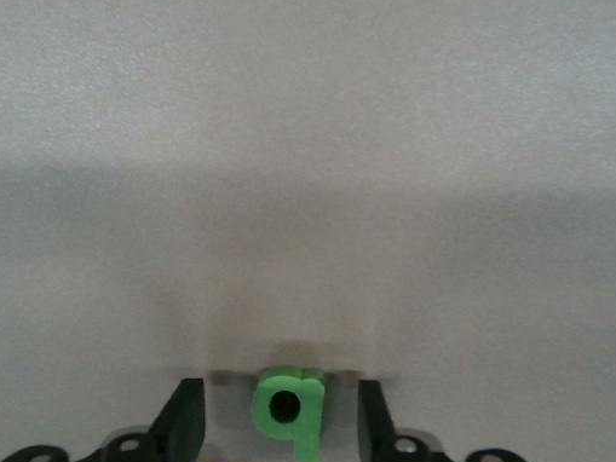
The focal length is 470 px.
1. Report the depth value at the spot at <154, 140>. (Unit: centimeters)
Approximately 14.8 cm
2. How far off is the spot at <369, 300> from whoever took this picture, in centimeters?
Approximately 15.4 cm
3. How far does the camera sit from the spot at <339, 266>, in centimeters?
Approximately 15.3 cm
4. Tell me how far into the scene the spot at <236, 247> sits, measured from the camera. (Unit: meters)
Approximately 0.153 m
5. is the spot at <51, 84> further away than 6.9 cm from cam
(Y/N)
Y
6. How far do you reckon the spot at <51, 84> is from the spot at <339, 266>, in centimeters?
Approximately 10.7 cm
